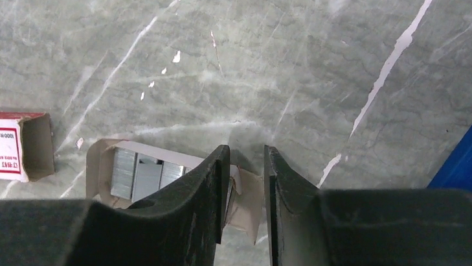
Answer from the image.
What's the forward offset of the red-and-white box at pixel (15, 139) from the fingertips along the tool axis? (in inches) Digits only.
0.4
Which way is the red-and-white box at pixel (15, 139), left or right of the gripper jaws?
left
